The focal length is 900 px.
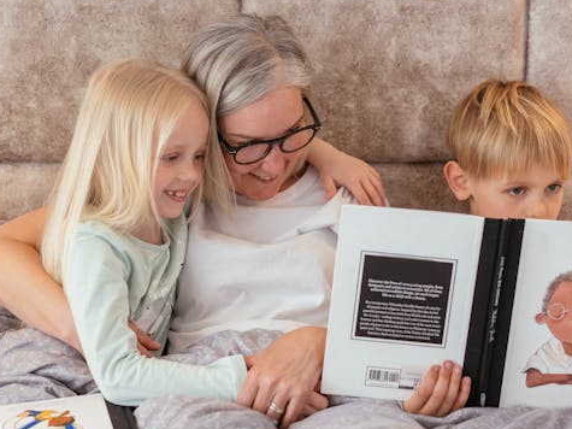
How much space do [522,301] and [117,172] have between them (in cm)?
70

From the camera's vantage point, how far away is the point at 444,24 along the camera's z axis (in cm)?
194

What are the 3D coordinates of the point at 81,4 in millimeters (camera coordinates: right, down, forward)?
(-432, -443, 1894)

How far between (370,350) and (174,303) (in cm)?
45

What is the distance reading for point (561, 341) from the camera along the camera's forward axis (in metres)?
1.39

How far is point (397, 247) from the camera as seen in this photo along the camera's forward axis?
1.38 meters

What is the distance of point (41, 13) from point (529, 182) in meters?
1.05

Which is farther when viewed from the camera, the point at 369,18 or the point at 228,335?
the point at 369,18

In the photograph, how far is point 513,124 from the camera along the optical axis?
1.68 meters

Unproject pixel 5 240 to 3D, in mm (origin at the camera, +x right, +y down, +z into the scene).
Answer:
(-526, 48, 1669)

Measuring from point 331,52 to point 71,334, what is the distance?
0.82 m

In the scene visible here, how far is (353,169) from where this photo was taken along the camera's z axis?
177 cm

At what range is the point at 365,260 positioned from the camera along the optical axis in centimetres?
139

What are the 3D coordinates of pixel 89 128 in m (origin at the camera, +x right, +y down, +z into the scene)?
(-0.34, -0.15, 1.56)

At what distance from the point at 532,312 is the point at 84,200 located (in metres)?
0.76

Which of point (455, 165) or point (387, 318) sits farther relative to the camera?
point (455, 165)

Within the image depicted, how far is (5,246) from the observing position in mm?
1648

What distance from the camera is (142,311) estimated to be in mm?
1607

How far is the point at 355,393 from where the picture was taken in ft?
4.69

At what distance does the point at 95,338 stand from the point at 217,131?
450mm

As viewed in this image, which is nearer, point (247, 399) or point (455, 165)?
point (247, 399)
